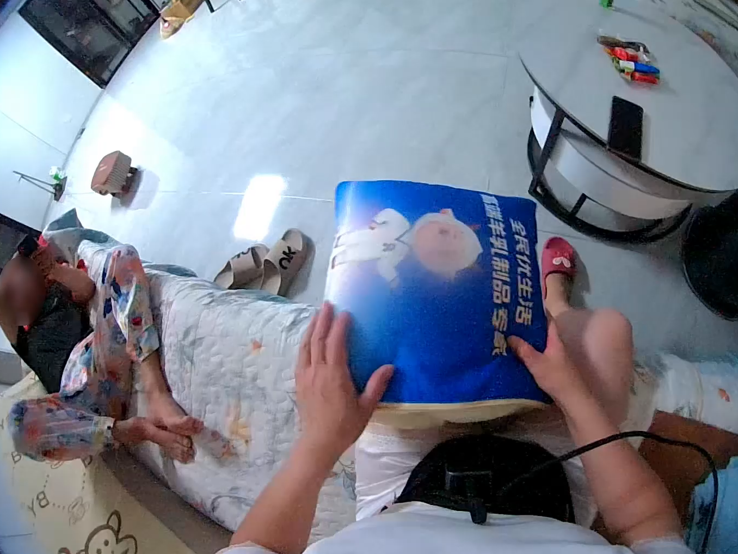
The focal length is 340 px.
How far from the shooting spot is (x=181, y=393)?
0.67m

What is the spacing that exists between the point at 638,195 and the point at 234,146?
1.46 metres

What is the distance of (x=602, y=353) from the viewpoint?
1.268 feet

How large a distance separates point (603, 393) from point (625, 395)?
0.05m

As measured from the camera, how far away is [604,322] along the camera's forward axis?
40.2 centimetres

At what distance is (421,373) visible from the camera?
341 mm

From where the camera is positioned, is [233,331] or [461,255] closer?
[461,255]

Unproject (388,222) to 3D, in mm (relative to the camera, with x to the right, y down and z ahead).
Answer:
(24, -69, 423)

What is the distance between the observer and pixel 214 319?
664 millimetres

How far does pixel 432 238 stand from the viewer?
1.323 feet

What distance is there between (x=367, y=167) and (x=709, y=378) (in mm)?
1132

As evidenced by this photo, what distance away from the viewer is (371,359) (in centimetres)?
34.8

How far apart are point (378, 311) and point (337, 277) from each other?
0.08m

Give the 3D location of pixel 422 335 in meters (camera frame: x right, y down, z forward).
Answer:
(0.057, 0.063, 0.355)

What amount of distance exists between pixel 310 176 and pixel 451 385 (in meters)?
0.96

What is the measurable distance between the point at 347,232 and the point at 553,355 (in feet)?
1.01

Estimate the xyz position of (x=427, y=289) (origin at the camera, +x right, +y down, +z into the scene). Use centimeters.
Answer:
(6.6, 1.5, 37.4)

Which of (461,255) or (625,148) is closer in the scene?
(461,255)

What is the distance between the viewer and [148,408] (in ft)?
2.15

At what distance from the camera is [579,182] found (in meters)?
0.69
